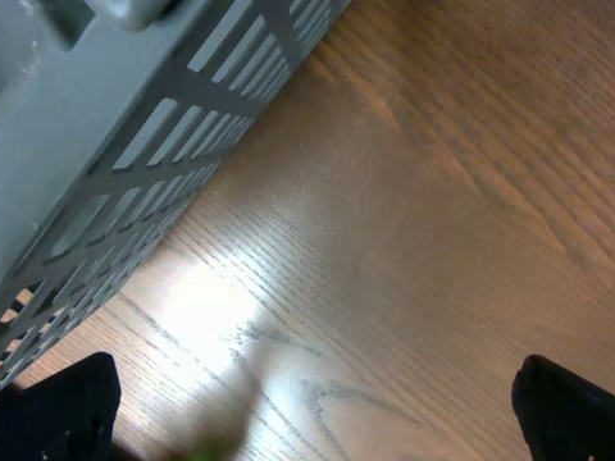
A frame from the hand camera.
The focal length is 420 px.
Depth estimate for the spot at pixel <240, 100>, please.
0.187 m
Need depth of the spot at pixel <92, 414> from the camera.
0.090 m
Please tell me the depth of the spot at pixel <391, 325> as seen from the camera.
0.343 m
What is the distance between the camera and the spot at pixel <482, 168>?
0.316 m
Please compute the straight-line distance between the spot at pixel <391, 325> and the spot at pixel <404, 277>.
0.043 m
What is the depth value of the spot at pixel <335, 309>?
0.345 m
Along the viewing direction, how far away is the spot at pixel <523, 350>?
0.336 m
